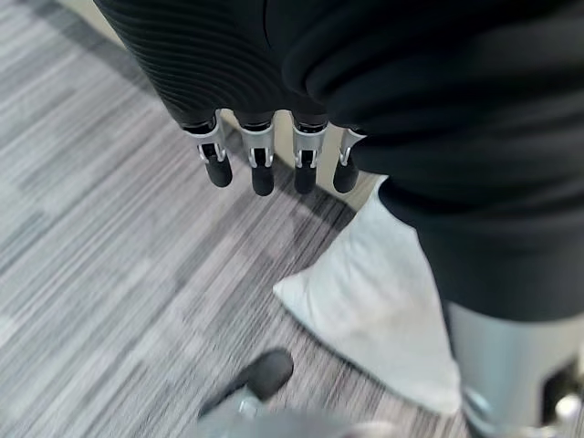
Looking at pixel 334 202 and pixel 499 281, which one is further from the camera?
pixel 334 202

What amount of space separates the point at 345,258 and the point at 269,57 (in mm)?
431

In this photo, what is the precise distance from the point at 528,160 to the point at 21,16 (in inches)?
46.39

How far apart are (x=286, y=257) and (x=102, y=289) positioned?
361 mm

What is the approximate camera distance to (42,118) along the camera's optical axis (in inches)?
25.64

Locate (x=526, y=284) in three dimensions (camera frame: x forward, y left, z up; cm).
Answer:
(6.1, -4.8, -1.0)

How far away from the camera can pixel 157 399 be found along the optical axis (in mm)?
512

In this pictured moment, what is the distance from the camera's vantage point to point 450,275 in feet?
0.23

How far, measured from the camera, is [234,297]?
1.892ft

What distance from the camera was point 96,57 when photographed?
2.358 feet

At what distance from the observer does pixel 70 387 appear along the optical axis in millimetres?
501

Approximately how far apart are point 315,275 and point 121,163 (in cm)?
49.7

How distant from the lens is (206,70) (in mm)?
79

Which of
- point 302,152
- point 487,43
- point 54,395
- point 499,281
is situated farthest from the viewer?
point 54,395

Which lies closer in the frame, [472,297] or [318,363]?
[472,297]

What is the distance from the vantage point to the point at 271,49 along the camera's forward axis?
6.8cm

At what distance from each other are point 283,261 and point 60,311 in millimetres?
426

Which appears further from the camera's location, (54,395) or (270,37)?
(54,395)

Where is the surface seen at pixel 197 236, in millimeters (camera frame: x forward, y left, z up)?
(607, 214, -3)

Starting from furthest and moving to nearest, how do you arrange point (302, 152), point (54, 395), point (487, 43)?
point (54, 395) → point (302, 152) → point (487, 43)

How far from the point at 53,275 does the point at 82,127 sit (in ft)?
1.12

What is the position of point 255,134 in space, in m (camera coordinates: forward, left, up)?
(0.146, 0.022, 0.052)

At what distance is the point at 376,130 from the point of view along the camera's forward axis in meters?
0.06
